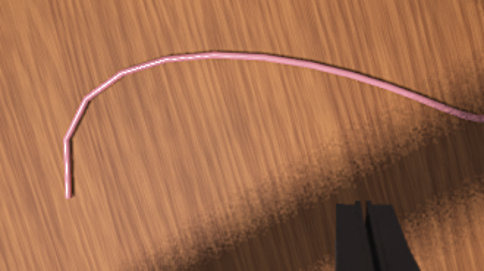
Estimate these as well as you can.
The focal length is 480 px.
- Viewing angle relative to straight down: 13°
